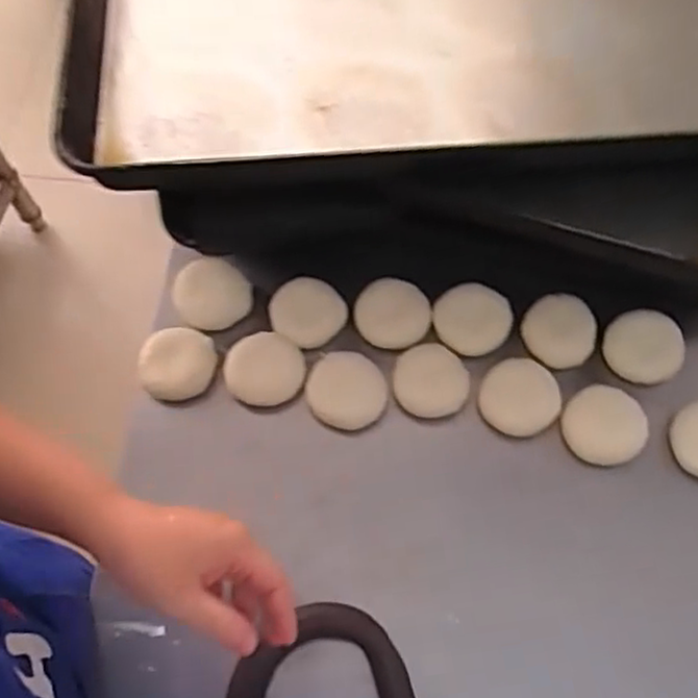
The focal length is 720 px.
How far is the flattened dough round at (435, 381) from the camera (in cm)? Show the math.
Endpoints: (429, 341), (429, 421)
True size ≈ 7.1 cm
Apparent size = 421 − 341 = 80 px
Distance = focal length × true size / apparent size = 720 × 7.1 / 80 = 63.9 cm
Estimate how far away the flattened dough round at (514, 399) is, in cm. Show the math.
Endpoints: (477, 400), (561, 400)
True size ≈ 7.4 cm
Apparent size = 561 − 477 = 84 px
Distance = focal length × true size / apparent size = 720 × 7.4 / 84 = 63.4 cm
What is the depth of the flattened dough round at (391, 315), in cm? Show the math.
Endpoints: (352, 315), (432, 315)
True size ≈ 7.3 cm
Apparent size = 432 − 352 = 80 px
Distance = focal length × true size / apparent size = 720 × 7.3 / 80 = 65.7 cm
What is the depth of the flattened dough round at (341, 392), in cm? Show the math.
Endpoints: (304, 392), (388, 392)
True size ≈ 7.5 cm
Apparent size = 388 − 304 = 84 px
Distance = focal length × true size / apparent size = 720 × 7.5 / 84 = 64.3 cm
